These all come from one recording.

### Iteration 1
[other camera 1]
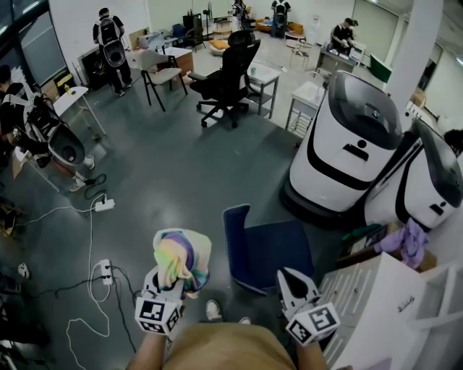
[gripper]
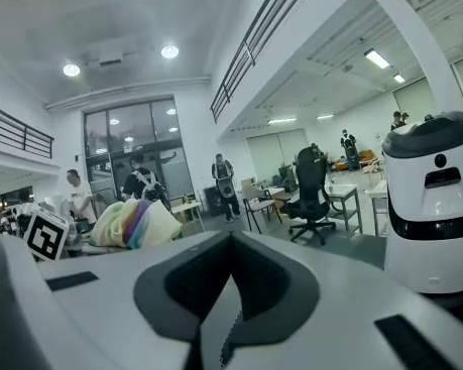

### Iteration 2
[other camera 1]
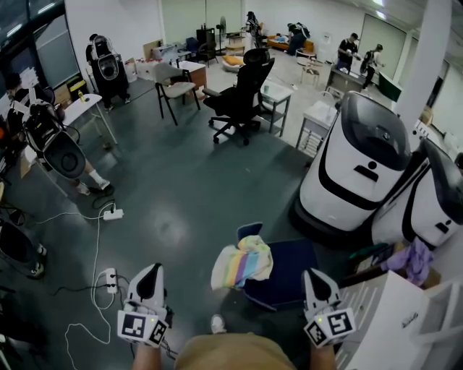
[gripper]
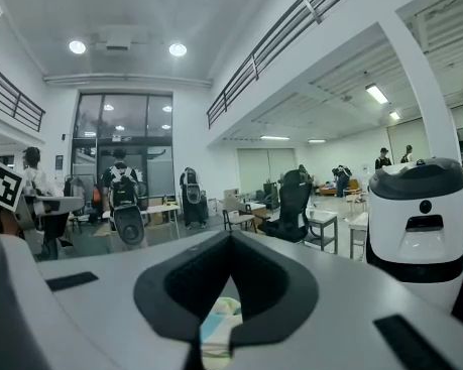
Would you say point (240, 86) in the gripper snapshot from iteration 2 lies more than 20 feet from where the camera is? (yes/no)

No.

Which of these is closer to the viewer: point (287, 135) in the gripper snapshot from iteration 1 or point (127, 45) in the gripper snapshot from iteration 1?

Point (127, 45) in the gripper snapshot from iteration 1 sits closer.

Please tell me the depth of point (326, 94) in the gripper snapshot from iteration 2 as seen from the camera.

About 8.0 feet.

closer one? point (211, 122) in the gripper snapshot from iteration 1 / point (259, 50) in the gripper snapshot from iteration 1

Should be point (259, 50) in the gripper snapshot from iteration 1.

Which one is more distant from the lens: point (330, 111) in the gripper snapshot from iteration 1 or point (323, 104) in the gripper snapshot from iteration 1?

Looks like point (330, 111) in the gripper snapshot from iteration 1.

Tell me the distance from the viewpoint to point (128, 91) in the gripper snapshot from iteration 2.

Its depth is about 14.9 feet.

